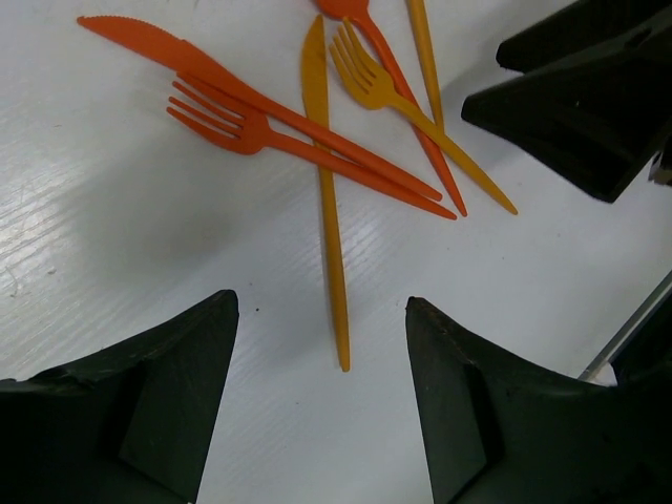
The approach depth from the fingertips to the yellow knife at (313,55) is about 12.0 centimeters.
